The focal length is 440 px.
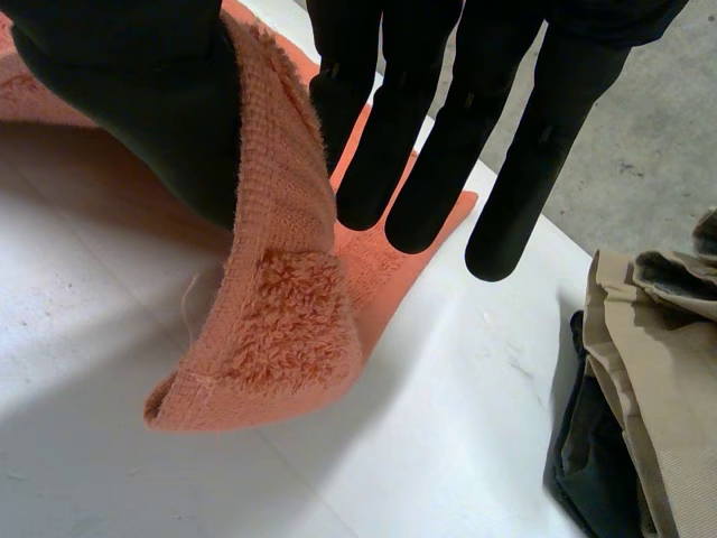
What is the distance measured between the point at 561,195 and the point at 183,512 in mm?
605

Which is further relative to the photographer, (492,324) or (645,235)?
(645,235)

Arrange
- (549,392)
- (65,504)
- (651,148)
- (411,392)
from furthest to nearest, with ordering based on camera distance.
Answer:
(651,148) → (549,392) → (411,392) → (65,504)

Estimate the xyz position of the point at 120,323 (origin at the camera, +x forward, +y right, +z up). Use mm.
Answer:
(139, -74, -18)

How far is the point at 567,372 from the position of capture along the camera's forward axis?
288 mm

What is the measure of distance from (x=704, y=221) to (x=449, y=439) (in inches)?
8.84

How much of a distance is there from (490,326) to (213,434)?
0.623ft

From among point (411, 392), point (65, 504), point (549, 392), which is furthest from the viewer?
point (549, 392)

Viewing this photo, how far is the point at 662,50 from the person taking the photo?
1.622 ft

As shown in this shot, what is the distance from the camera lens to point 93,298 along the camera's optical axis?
0.140m

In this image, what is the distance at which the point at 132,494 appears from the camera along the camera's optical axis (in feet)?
0.366

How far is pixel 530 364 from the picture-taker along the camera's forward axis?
0.886 ft

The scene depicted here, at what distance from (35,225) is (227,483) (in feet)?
0.343

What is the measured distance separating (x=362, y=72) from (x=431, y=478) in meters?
0.146

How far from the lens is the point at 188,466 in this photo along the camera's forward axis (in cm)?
12.3

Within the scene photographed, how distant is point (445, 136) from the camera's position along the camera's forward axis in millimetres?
127

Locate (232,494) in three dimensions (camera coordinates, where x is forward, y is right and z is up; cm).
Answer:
(12.4, -3.5, -6.5)

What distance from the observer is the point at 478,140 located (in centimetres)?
12.8

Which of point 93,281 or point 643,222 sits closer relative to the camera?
point 93,281

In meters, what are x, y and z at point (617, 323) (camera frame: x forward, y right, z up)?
(0.248, 0.149, -0.033)

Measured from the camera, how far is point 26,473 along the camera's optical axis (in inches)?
4.08

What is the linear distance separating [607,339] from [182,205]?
9.18 inches
